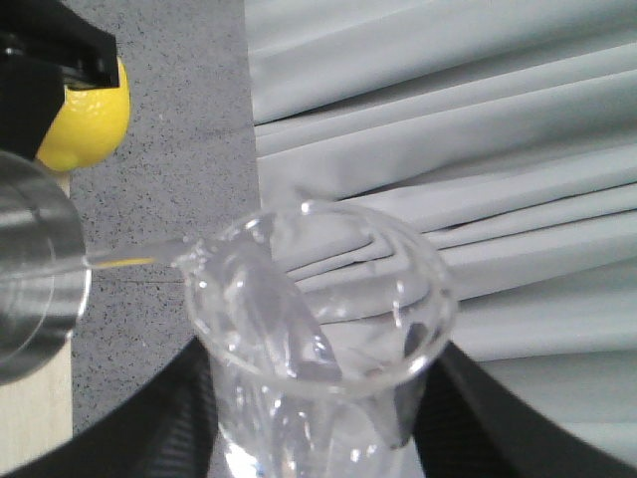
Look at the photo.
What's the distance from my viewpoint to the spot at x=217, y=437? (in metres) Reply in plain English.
Estimated at 0.106 meters.
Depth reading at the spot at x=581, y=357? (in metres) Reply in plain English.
Approximately 0.517 meters.
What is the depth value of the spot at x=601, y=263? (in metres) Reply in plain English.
0.503 meters.
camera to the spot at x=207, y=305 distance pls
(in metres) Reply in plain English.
It's 0.106 meters away.
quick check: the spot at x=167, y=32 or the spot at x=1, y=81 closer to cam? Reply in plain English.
The spot at x=1, y=81, by the look of it.
